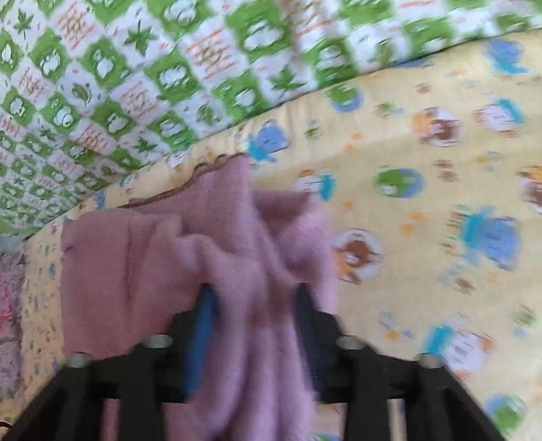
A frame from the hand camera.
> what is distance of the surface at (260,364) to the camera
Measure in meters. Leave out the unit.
0.11
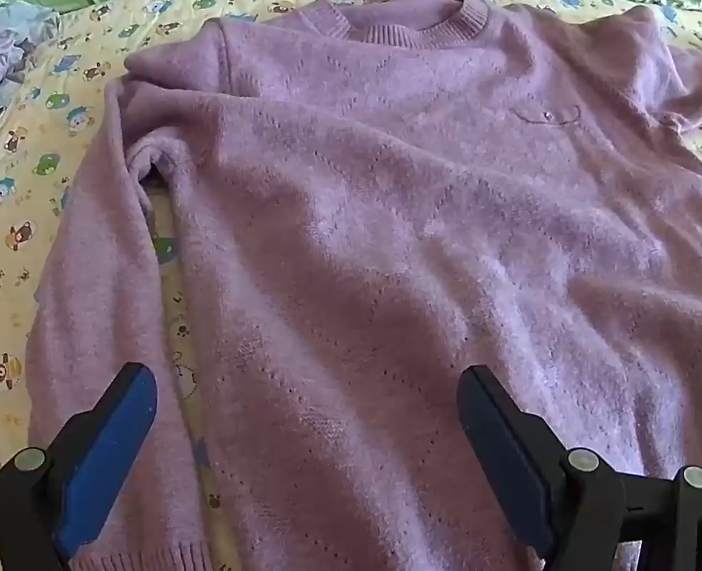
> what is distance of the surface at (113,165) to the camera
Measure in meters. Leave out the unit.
0.26
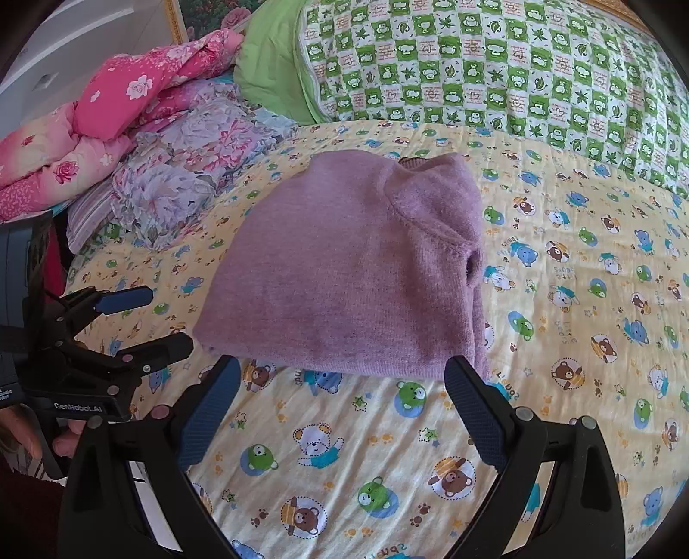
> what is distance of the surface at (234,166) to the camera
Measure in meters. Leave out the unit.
0.51
